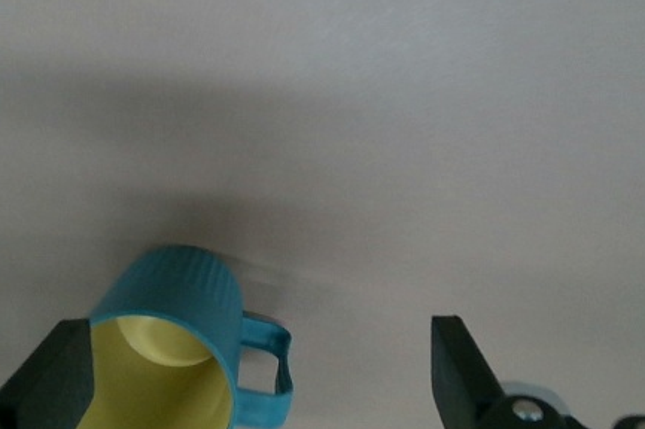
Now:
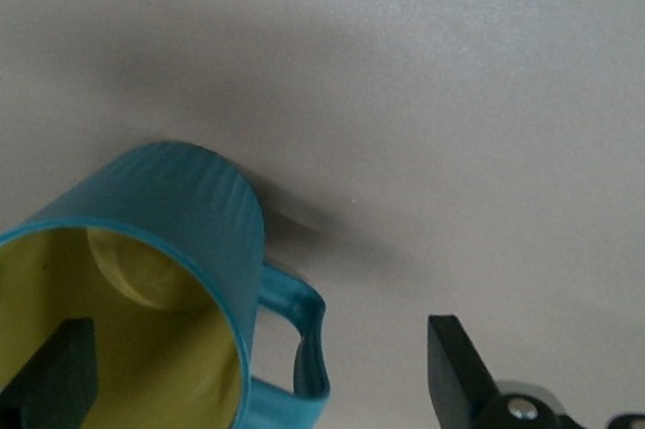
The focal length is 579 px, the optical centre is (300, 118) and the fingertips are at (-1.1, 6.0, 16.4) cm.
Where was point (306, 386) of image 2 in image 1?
[280, 387]
